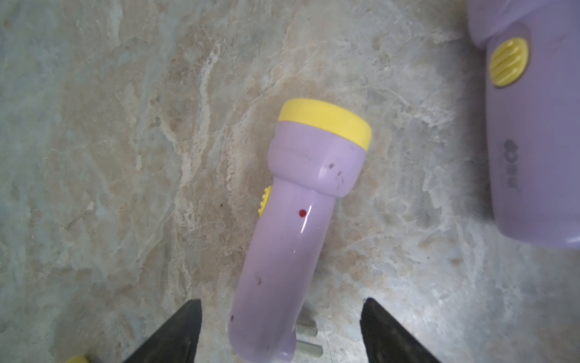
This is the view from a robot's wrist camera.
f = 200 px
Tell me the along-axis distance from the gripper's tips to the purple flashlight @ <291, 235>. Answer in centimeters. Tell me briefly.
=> 1.1cm forward.
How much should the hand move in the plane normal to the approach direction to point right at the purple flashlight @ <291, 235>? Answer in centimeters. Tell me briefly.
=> Shift 0.4cm right and 2.9cm up.
